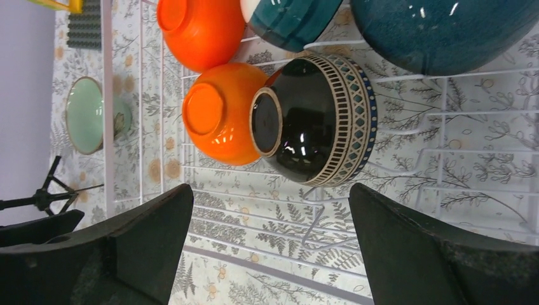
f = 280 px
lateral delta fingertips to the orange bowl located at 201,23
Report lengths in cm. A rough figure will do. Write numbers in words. Seven centimetres to the left.
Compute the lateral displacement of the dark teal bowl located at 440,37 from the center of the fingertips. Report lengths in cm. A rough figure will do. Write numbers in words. Nine centimetres to the right.
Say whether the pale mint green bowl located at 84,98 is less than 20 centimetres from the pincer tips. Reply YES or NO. NO.
